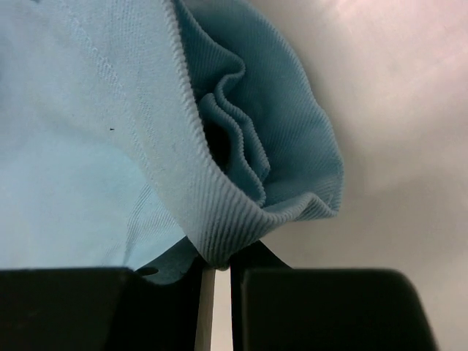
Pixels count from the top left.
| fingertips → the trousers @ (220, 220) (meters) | 0.059 |
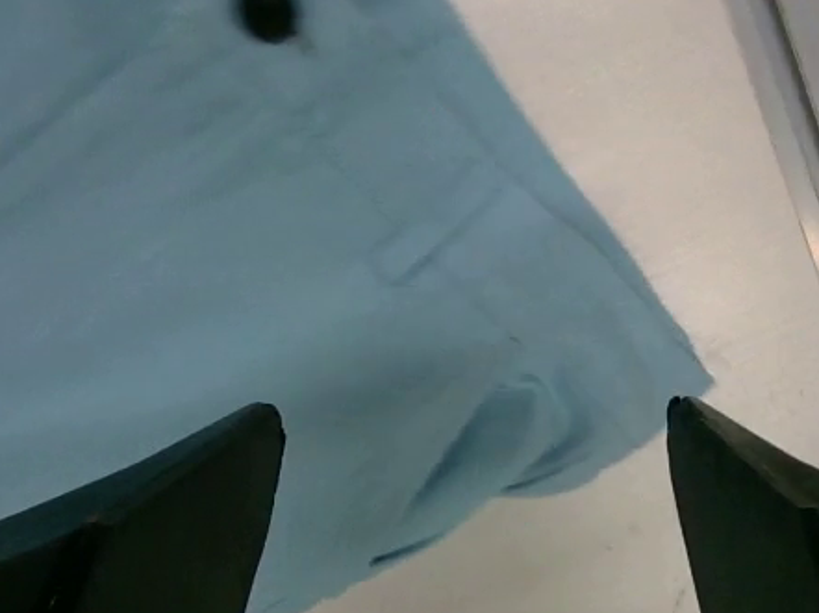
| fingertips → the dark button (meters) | 0.157 |
